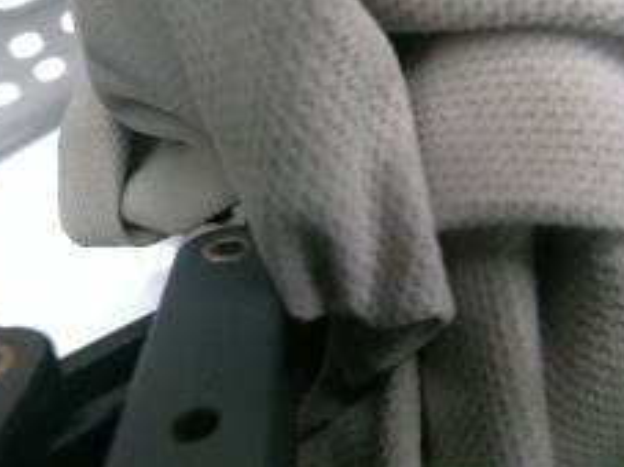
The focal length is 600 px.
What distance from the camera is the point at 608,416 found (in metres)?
0.06

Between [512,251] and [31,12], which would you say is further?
[31,12]

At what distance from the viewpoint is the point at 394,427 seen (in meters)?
0.07

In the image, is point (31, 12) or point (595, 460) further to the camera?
point (31, 12)

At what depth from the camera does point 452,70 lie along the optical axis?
59mm

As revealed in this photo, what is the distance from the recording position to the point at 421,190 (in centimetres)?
5.9

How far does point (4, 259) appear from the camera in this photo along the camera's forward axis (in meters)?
0.21

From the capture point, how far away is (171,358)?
6.5 centimetres

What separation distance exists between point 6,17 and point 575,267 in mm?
156

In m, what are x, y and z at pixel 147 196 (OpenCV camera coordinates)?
(-0.026, -0.006, 0.103)

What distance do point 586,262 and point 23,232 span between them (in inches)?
7.48

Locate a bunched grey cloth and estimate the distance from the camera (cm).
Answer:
(487, 133), 5.8 cm

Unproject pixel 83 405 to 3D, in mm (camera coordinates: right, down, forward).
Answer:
(-26, 20, 75)

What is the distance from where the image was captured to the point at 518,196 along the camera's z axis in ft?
0.19

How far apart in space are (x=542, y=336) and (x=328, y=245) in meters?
0.03

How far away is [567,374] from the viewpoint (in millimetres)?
65
